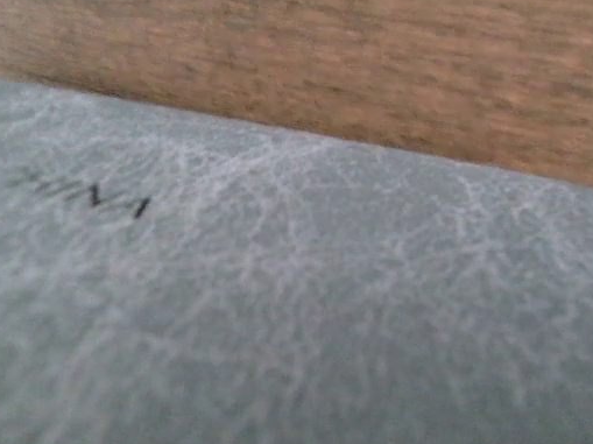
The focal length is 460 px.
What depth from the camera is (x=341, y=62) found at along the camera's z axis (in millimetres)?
79

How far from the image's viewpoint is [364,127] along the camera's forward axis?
0.267 feet

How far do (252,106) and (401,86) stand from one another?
29 millimetres

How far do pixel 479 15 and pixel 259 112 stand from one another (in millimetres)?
42

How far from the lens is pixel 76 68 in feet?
0.333

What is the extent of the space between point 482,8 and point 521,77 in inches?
0.48

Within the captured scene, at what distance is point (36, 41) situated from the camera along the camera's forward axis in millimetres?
103

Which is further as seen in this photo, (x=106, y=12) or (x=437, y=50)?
(x=106, y=12)

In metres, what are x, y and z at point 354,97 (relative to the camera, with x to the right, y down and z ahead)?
(0.010, -0.022, 0.080)

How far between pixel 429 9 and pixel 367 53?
1.2 cm

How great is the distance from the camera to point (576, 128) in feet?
0.225

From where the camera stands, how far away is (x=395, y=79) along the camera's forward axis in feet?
0.253

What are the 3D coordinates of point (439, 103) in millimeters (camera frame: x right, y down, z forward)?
(24, -20, 75)

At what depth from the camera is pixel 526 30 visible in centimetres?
6.8

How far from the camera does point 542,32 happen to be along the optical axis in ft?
0.219

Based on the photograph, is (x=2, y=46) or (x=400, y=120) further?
(x=2, y=46)

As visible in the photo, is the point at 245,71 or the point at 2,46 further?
the point at 2,46

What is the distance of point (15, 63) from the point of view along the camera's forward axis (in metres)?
0.107

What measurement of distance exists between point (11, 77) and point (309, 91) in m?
0.074

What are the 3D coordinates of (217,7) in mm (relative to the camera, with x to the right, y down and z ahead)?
(-15, -40, 85)
